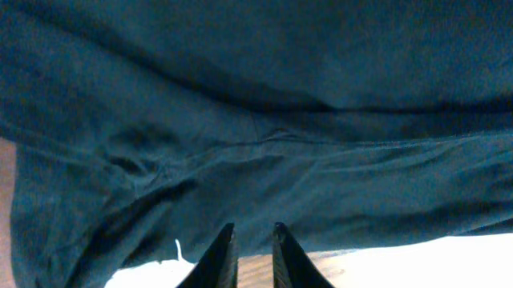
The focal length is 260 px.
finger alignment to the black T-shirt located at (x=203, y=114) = 3 cm left, 3 cm up
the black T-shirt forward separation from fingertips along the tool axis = 6 cm
